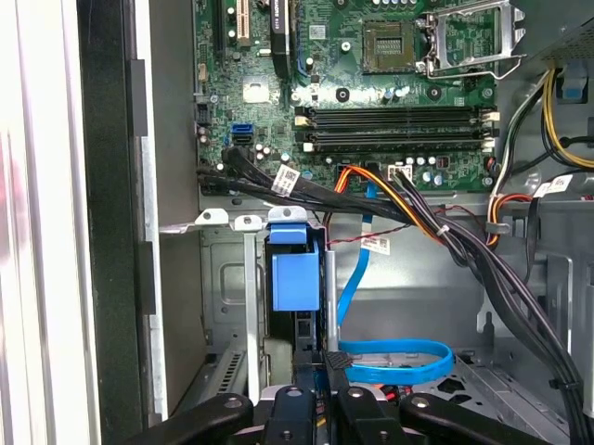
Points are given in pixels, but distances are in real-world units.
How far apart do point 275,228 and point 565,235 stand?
0.617 ft

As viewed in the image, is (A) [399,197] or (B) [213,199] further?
(B) [213,199]

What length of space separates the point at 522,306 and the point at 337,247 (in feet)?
0.482

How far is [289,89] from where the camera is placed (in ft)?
0.994

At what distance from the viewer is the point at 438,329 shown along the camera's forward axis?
1.081 ft

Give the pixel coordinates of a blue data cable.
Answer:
(399, 375)

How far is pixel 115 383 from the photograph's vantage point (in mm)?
155

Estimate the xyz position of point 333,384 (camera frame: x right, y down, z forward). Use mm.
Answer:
(14, 56, 130)

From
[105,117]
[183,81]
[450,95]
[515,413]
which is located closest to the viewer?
[105,117]

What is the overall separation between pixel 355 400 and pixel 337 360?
0.134 ft

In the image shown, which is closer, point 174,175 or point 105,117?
point 105,117

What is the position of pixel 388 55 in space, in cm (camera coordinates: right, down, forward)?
(7.7, -14.1, 30.0)

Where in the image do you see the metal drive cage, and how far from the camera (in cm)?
(215, 305), 32.6 cm

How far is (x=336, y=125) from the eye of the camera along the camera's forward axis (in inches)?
11.65

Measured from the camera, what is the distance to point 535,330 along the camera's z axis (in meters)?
0.203

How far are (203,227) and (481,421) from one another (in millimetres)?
131

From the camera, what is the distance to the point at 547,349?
0.198 meters

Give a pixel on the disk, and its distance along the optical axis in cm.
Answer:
(295, 278), 16.8 cm

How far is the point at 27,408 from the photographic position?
33.8cm

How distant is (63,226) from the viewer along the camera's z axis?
0.329 meters
